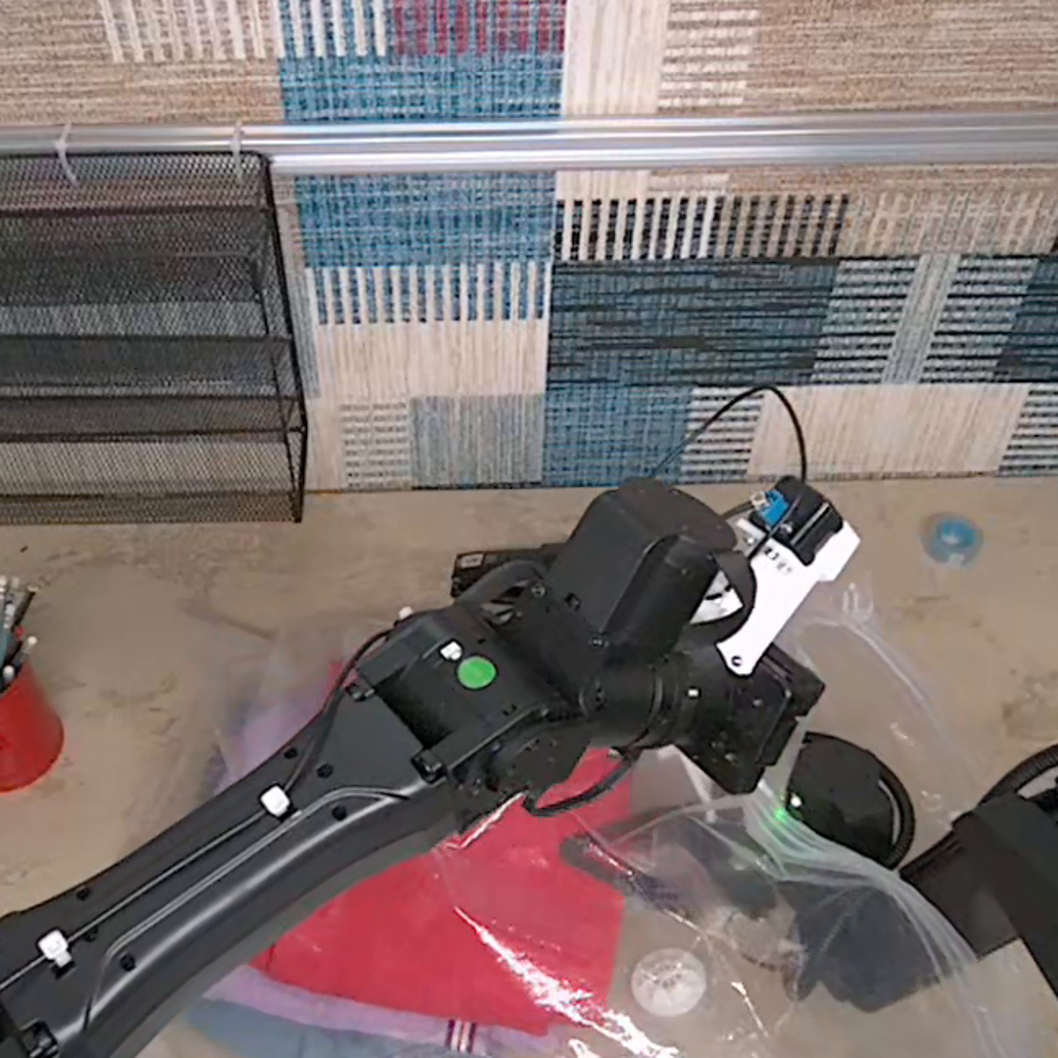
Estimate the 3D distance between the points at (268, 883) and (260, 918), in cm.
10.6
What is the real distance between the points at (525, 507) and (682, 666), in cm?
64.9
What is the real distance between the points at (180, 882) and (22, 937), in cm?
6.0
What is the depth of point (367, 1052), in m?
0.861
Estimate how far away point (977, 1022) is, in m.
0.679
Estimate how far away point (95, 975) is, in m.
0.442
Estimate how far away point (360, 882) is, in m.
0.486
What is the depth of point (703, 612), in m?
0.537
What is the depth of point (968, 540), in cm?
118.5
